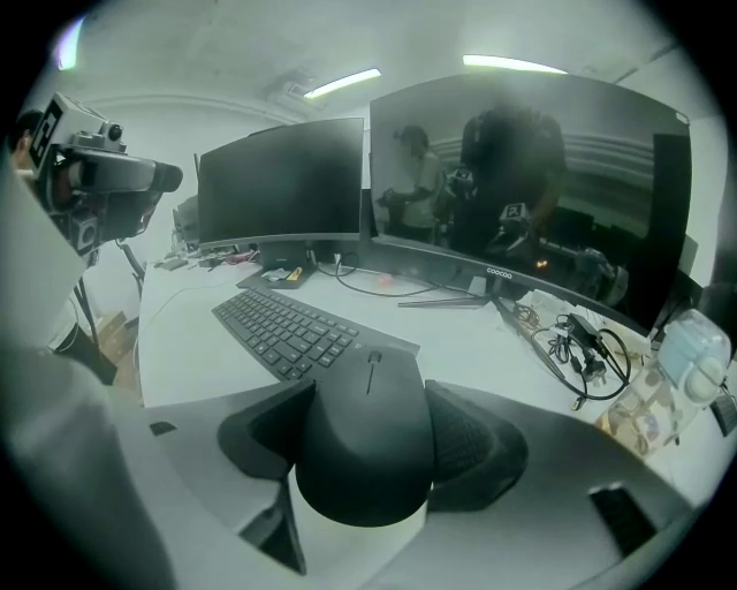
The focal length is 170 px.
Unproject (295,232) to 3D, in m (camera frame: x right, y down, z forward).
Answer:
(-0.192, -0.166, 0.416)

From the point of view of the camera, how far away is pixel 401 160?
0.987ft

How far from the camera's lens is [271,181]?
0.38 meters

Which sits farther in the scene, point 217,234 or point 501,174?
point 217,234

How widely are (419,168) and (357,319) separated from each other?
1.043ft

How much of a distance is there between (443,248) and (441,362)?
0.21 m

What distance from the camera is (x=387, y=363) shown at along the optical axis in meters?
0.11

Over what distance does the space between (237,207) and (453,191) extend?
546 mm

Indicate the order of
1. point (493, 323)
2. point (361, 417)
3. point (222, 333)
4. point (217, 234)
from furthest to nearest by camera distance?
point (217, 234), point (493, 323), point (222, 333), point (361, 417)

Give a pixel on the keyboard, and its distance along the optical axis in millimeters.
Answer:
(290, 330), 256 millimeters

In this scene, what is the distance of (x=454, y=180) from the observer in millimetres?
254

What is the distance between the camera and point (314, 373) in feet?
0.63

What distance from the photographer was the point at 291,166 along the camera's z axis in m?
0.36

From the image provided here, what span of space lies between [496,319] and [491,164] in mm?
288

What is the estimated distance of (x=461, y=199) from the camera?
0.26 meters

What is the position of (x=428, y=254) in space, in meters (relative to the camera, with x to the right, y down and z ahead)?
(0.124, -0.087, 0.345)

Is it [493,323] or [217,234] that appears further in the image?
[217,234]

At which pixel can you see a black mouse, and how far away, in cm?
(366, 429), 7.7 cm

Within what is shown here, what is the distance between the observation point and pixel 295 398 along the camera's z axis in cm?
8.2
